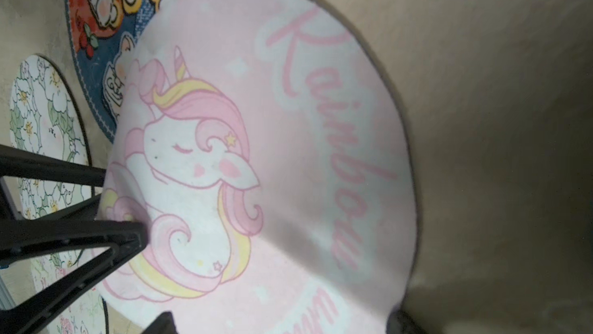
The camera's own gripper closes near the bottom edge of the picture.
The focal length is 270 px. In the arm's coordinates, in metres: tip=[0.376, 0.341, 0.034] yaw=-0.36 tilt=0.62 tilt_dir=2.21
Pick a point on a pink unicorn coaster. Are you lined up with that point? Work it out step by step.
Pink unicorn coaster: at (276, 187)
Going straight down, the gripper lands at: (311, 299)
Offset right in the picture ≈ -0.015 m
Offset up in the picture ≈ 0.043 m
Picture right, in the arm's axes = (cos(yaw), sin(yaw)) = (cos(-0.36), sin(-0.36)) = (0.936, -0.352)
Picture up, in the arm's axes = (-sin(yaw), cos(yaw)) = (0.352, 0.936)
Move = offset right × picture right + offset up × picture up = -0.015 × (0.936, -0.352) + 0.043 × (0.352, 0.936) = (0.001, 0.046) m
Target = tip + move = (0.376, 0.341) + (0.001, 0.046) = (0.377, 0.387) m
Distance to move = √(0.001² + 0.046²) = 0.046 m
Lined up (within 0.02 m)? 0.046 ≥ 0.02, so no
